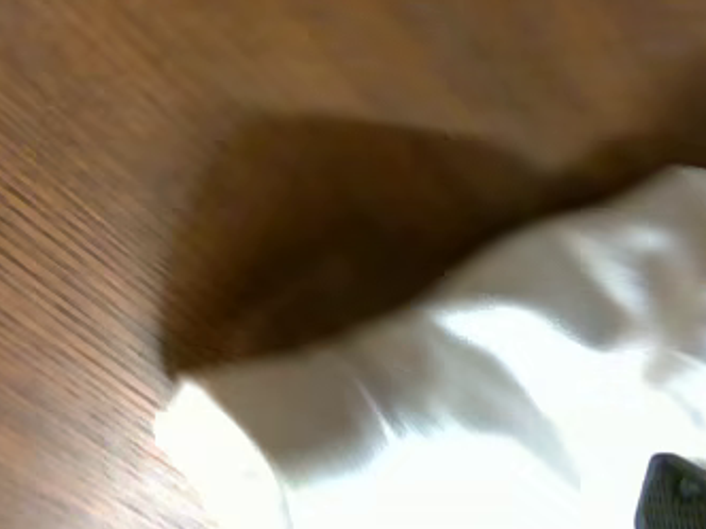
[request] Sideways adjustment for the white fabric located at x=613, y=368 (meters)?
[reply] 0.055 meters to the right.
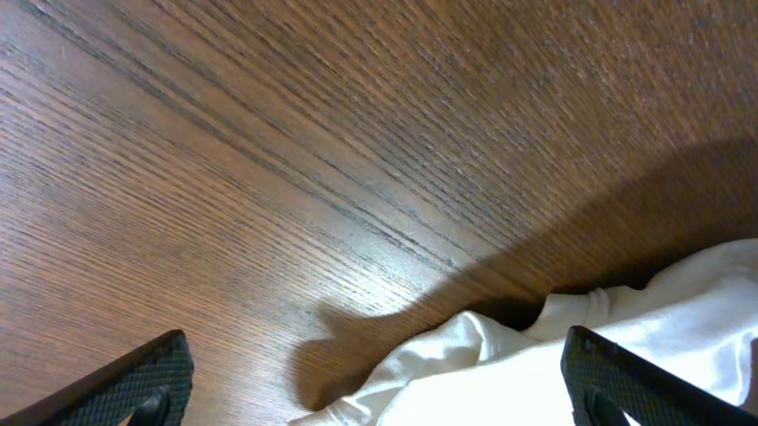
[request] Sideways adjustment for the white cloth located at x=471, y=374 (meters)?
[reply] 0.034 meters to the right.
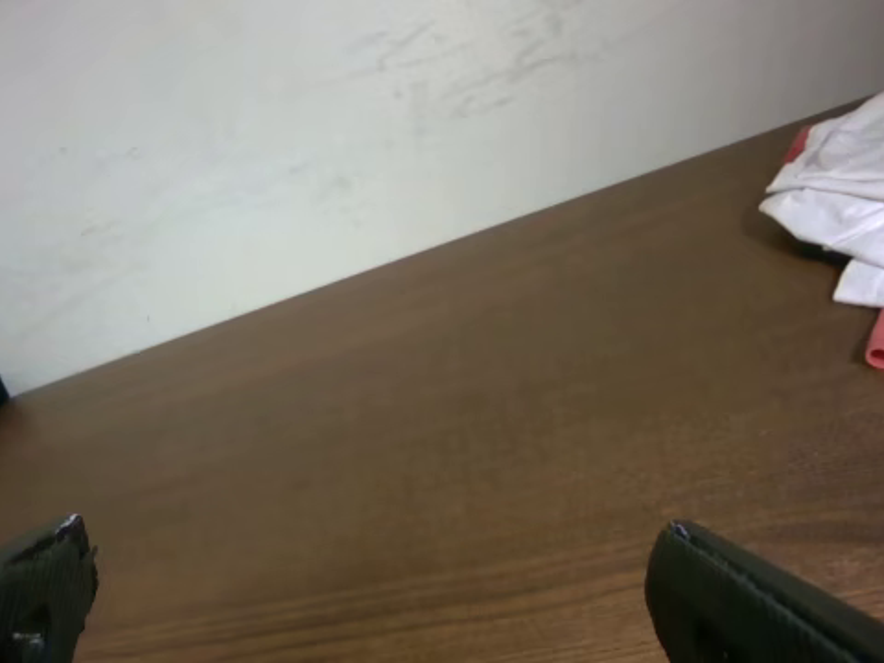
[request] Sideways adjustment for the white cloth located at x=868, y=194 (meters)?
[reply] 0.301 meters to the right.
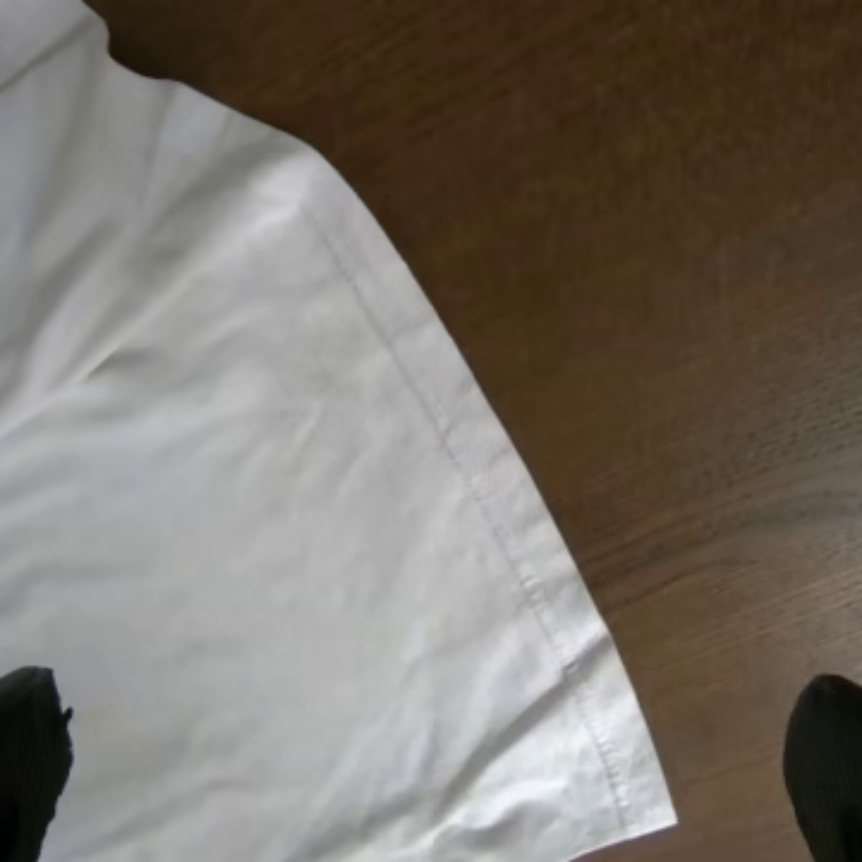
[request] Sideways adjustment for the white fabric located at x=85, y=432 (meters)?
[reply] 0.128 meters to the left.
